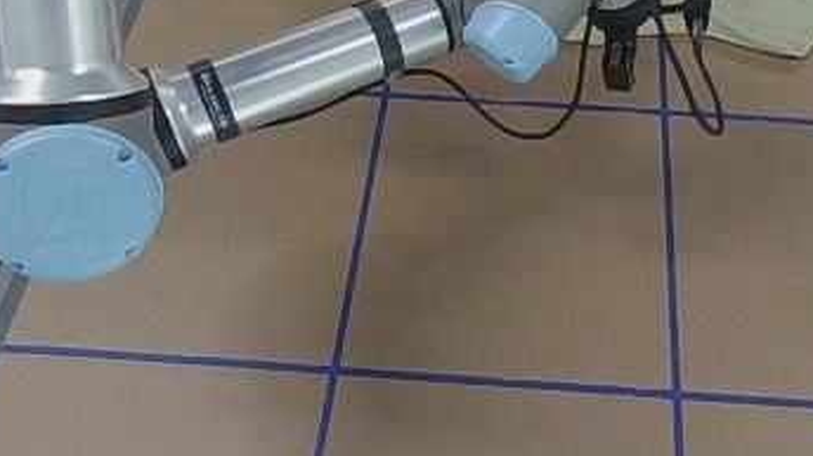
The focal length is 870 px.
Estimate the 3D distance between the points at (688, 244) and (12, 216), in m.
0.78
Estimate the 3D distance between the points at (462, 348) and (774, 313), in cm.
38.1
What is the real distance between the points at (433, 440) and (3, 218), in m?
0.56
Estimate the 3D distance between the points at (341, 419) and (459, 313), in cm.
18.3
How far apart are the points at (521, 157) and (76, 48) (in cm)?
68.4
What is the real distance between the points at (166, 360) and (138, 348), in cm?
3.8
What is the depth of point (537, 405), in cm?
100.0
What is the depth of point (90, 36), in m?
0.60
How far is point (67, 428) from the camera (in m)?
0.98
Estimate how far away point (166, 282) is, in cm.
108.7
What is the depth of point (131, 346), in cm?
103.5
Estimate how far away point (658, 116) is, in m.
1.23
